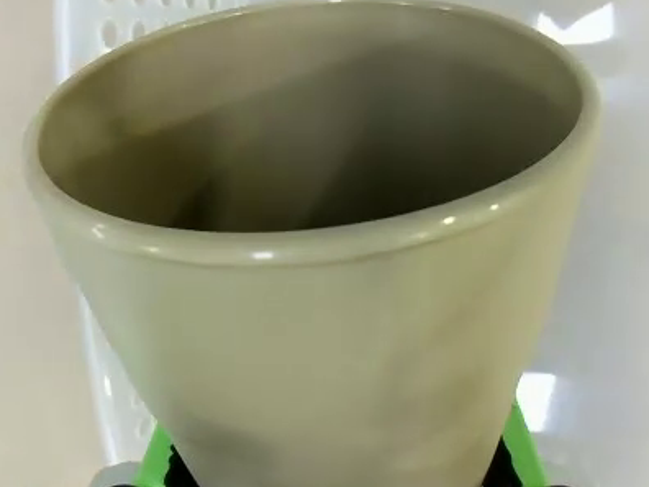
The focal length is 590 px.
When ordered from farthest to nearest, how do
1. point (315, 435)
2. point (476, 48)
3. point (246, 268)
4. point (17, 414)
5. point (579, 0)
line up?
point (17, 414), point (579, 0), point (476, 48), point (315, 435), point (246, 268)

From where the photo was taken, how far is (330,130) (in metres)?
0.122

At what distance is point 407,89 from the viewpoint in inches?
4.48

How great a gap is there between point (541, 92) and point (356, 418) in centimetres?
6.0

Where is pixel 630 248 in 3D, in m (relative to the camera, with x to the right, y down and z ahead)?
(0.115, 0.002, 0.205)

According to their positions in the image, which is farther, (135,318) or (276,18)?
(276,18)

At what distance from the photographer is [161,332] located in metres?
0.069

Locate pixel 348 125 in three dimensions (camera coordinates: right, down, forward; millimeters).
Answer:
(5, -24, 121)

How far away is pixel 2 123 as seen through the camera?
0.909 feet

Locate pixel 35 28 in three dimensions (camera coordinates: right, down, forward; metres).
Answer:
(-0.151, -0.111, 0.271)

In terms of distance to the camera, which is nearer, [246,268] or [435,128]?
[246,268]

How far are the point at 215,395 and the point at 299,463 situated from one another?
0.018 meters

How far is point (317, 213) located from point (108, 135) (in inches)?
1.98

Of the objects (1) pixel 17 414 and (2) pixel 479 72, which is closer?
(2) pixel 479 72

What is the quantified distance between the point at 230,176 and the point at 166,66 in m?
0.028

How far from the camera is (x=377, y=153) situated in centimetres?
12.3

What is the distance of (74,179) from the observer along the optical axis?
0.300 feet

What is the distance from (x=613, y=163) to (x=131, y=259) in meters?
0.198

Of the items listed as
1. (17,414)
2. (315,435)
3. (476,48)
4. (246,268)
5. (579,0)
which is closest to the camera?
(246,268)

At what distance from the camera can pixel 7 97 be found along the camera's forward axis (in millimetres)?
276

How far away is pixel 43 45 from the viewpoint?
0.270 meters

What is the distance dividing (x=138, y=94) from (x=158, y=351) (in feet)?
0.177

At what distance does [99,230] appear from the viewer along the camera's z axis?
0.061 m
